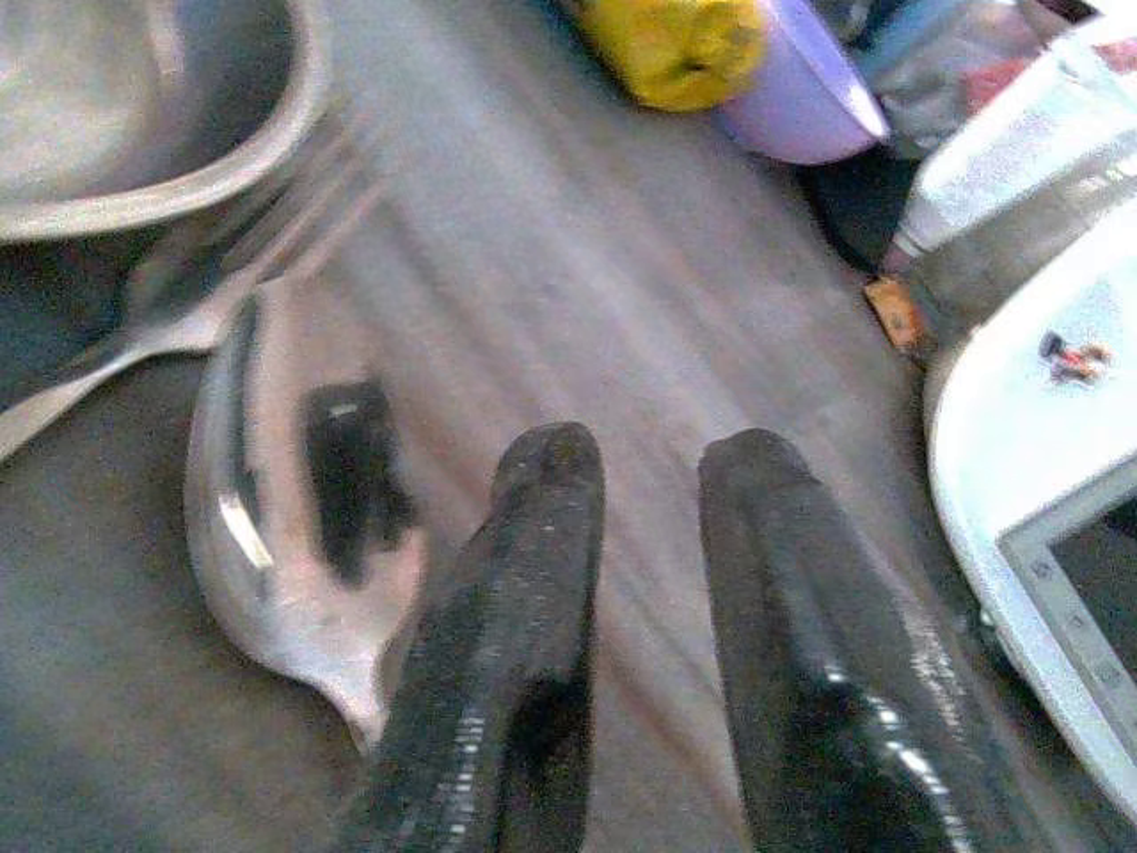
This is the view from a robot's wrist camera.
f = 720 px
If this photo were flipped horizontally, which side would the handle be on, right or left?
(A) right (B) left
A
If I poke the handle on its right side, will it slide toward the centre of the photo?
(A) yes (B) no
B
